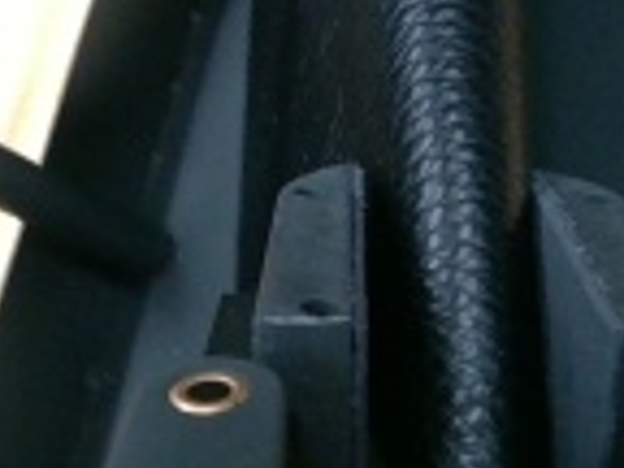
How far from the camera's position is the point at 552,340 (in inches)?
3.41

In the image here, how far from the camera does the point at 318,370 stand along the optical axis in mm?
77

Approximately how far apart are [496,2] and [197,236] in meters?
0.120

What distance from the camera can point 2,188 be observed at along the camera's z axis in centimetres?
18.4

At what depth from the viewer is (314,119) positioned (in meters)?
0.160

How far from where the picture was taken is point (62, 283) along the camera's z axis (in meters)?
0.202

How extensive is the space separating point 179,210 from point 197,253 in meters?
0.014

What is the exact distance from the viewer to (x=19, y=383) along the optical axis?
0.194m

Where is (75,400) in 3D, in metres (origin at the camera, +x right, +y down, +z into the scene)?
(-0.050, 0.035, 0.204)

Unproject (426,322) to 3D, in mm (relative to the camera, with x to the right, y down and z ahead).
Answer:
(11, 9, 93)

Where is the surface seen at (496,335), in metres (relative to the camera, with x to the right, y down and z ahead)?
(0.018, 0.010, 0.089)

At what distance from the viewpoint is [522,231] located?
0.095 metres

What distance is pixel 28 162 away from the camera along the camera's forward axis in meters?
0.188

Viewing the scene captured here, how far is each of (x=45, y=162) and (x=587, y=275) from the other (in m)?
0.149

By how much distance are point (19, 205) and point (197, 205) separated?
0.142ft

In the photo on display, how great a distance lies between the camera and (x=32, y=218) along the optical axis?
0.625 ft

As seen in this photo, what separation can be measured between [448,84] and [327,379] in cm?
3.8
